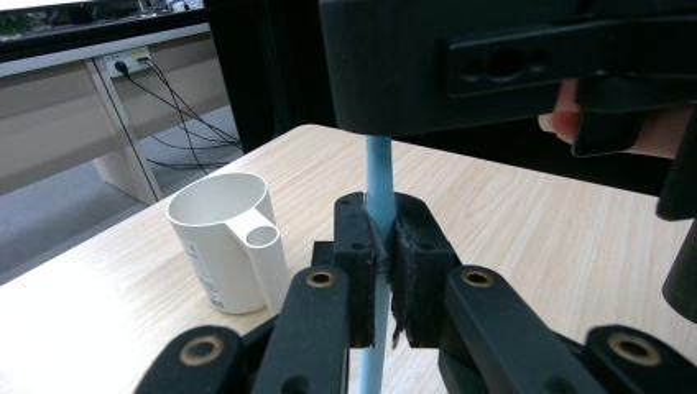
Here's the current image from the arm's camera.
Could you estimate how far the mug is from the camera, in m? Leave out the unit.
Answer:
0.31
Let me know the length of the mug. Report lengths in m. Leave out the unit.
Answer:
0.11
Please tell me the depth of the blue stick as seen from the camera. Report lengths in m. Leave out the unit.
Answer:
0.09
